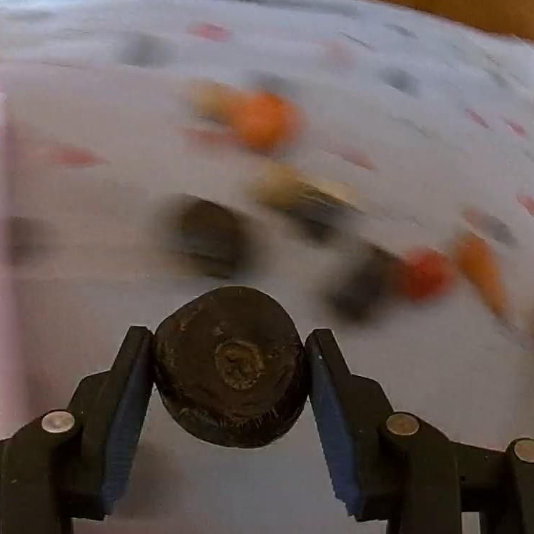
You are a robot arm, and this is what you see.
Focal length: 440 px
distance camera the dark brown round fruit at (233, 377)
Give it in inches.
4.1
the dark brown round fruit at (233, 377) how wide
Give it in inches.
1.5
